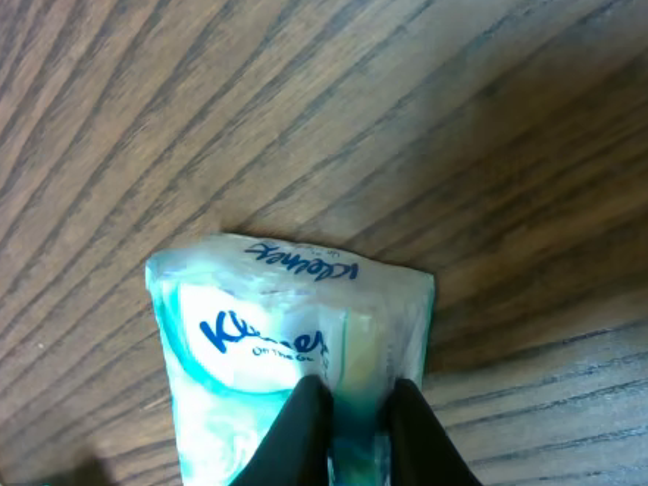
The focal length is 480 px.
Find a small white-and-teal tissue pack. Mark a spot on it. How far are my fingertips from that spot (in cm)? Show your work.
Where the fingertips would meet: pixel (369, 403), depth ≈ 9.5 cm
Small white-and-teal tissue pack: pixel (278, 310), depth ≈ 8.3 cm
Forward = object depth − fingertip depth = 8.3 − 9.5 = -1.2 cm
Right of the fingertips ≈ -1.6 cm
Down from the fingertips ≈ -2.1 cm
Straight-line distance = √(forward² + right² + down²) = √((-1.2)² + (-1.6)² + (-2.1)²) = 2.9 cm
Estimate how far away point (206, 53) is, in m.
0.098
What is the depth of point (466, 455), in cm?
10.7
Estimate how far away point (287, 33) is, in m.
0.091
